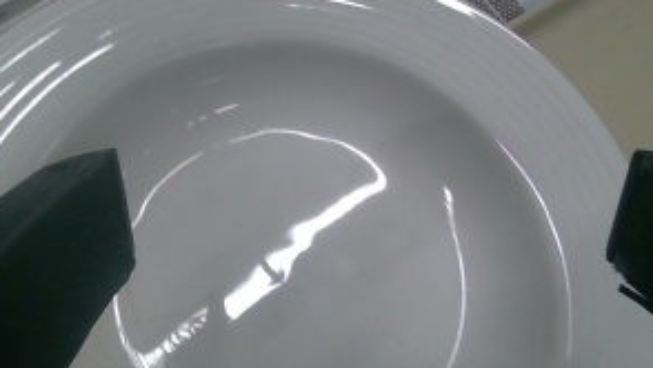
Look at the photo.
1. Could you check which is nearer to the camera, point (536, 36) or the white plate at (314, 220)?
white plate at (314, 220)
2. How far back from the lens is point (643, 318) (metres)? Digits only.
0.130
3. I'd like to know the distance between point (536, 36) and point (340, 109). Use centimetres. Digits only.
9.8
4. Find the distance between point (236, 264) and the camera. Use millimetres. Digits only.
150
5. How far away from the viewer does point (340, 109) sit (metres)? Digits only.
0.168
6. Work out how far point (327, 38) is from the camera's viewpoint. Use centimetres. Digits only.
16.1
